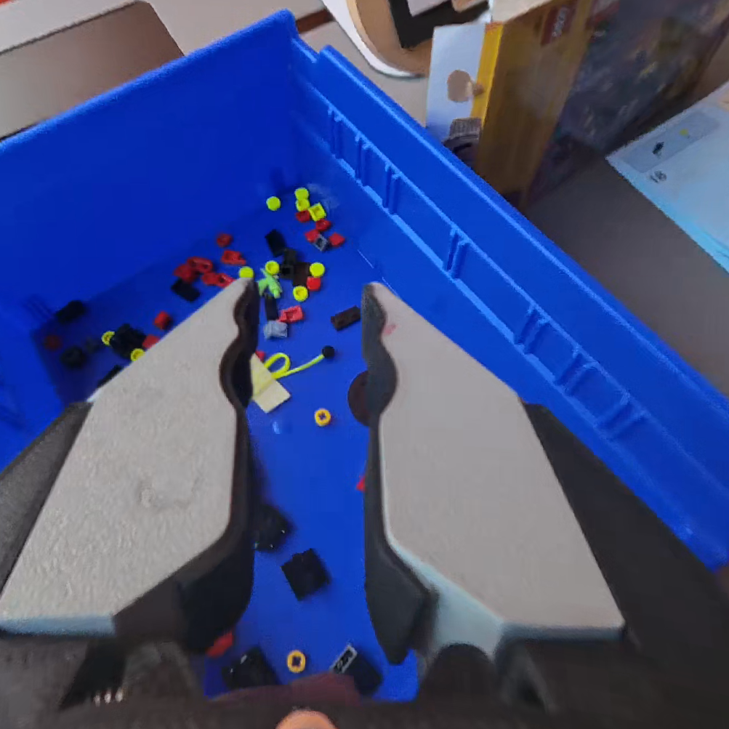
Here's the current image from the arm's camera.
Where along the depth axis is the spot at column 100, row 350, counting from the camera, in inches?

12.1 in

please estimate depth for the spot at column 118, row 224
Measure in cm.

29.7 cm

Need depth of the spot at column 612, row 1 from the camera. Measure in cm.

24.3 cm

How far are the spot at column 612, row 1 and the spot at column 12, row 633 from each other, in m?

0.288 m

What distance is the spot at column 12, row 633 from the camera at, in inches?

2.4 in

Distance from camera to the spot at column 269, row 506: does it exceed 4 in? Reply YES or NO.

YES

